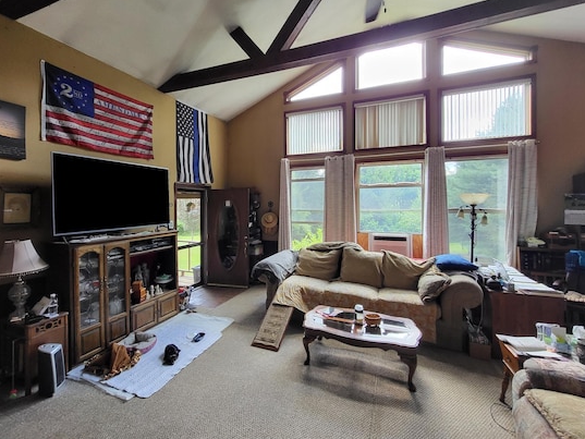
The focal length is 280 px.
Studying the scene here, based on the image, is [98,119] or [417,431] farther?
[98,119]

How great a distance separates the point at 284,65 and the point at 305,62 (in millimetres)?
262

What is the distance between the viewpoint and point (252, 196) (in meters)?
5.60

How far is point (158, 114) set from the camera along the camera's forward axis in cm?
399

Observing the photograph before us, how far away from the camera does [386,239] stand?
4985mm

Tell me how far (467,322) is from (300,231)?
10.3ft

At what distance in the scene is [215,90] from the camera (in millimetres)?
4564

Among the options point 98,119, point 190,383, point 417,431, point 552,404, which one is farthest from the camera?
point 98,119

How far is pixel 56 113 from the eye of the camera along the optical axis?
2.69 metres

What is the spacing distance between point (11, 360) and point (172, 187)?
2.70 meters

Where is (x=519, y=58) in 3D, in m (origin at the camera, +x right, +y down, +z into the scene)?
(3.43, -2.47, 4.28)

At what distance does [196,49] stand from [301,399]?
13.5ft

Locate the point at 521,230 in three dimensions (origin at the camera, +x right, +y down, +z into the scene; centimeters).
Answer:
(334, 14, 427)

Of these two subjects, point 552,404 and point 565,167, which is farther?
point 565,167

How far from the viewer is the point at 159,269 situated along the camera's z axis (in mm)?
3874

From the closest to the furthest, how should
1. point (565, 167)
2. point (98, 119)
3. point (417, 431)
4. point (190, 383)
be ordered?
point (417, 431), point (190, 383), point (98, 119), point (565, 167)

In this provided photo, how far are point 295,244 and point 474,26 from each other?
4155 millimetres

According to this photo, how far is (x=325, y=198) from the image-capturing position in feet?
17.1

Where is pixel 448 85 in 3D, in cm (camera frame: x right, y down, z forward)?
(252, -221, 455)

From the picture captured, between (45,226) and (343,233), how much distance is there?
167 inches

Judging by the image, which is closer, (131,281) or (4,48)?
(4,48)

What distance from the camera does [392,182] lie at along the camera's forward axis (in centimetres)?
498

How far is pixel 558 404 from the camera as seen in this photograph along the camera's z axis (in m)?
1.53
